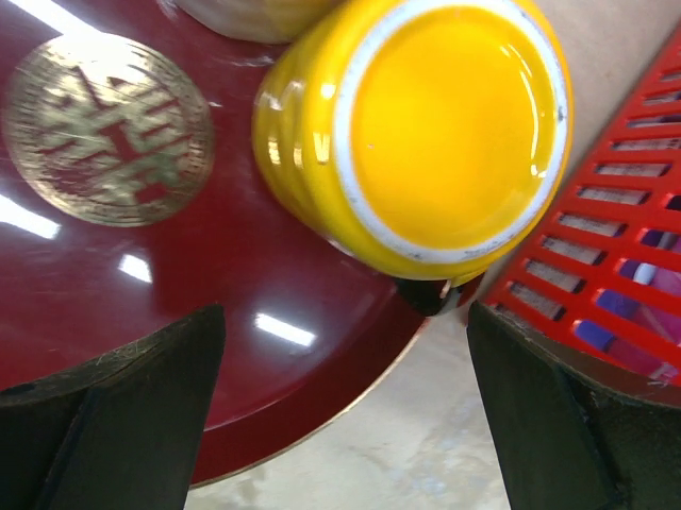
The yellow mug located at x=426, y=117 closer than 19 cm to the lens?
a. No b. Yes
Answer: b.
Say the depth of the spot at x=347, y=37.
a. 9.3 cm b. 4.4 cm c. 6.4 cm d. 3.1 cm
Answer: a.
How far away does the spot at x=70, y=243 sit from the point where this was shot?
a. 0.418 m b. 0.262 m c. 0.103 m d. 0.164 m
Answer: d.
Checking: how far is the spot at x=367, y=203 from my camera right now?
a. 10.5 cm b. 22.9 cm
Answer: a.
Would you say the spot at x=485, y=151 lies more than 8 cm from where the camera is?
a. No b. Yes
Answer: b.
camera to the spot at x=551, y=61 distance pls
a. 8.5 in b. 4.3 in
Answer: b.
